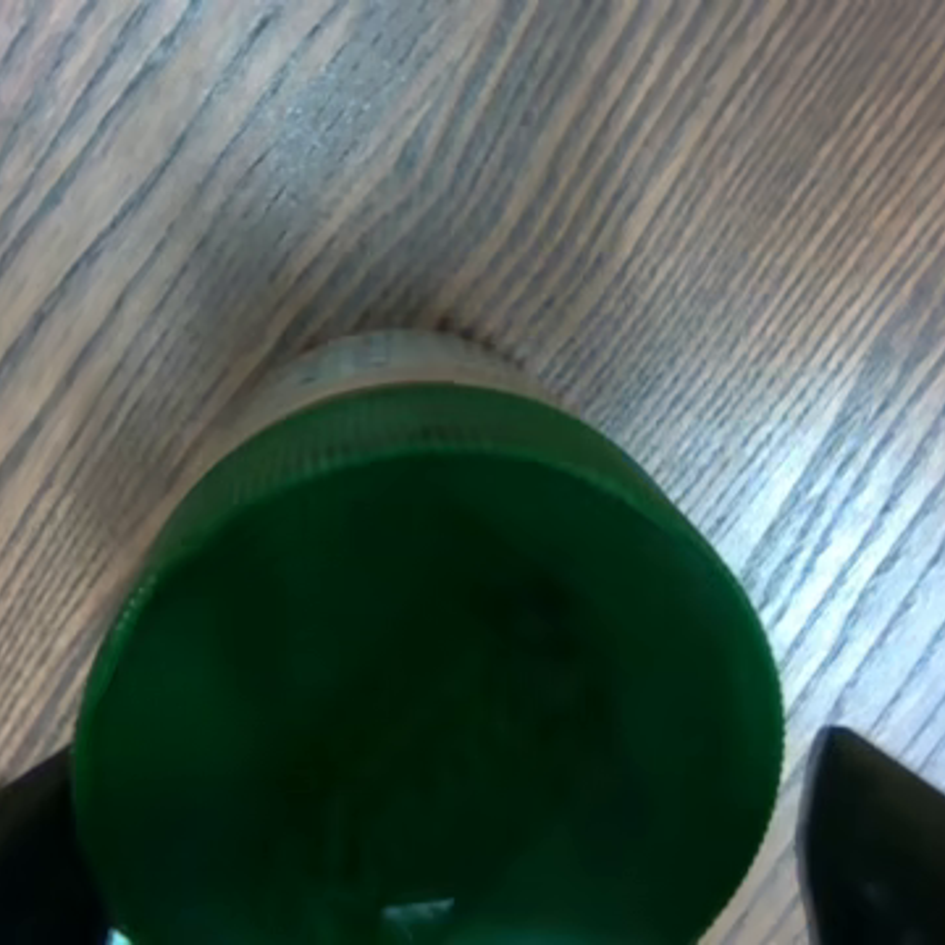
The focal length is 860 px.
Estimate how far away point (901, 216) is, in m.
0.152
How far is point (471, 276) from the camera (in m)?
0.148
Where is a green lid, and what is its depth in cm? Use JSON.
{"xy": [429, 736], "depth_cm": 7.6}
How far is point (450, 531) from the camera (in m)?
0.071
